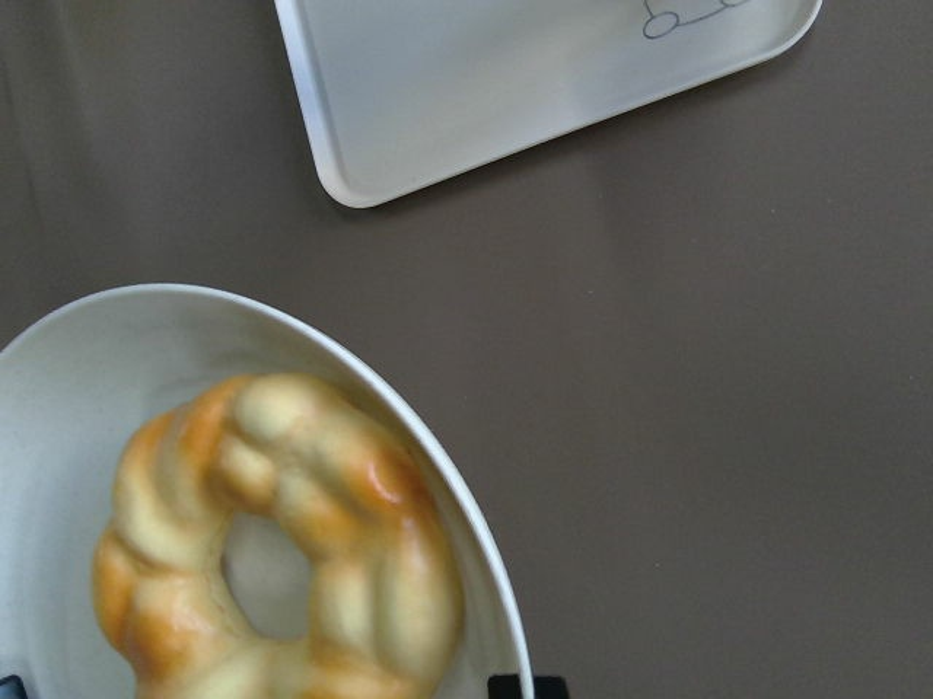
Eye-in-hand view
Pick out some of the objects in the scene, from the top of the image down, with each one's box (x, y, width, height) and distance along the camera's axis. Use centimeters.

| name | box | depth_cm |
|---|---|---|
| white tray | [276, 0, 545, 207] | 43.6 |
| braided bread ring | [93, 374, 369, 325] | 15.9 |

